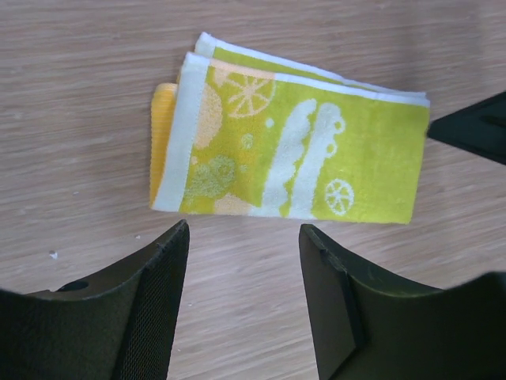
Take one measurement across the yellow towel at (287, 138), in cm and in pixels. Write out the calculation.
True span ~ 14.0 cm
Edge pixels: (284, 216), (292, 61)
Apparent span = sqrt((292 - 284)**2 + (216 - 61)**2) = 155 px
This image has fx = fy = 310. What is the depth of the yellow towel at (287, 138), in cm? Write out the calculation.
Depth = focal length * true span / apparent span = 310 * 14.0 / 155 = 28.0 cm
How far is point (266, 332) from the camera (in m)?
0.297
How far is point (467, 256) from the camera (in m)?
0.346
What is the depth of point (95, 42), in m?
0.244
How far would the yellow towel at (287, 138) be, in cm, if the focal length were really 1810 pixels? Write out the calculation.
Depth = focal length * true span / apparent span = 1810 * 14.0 / 155 = 163.5 cm
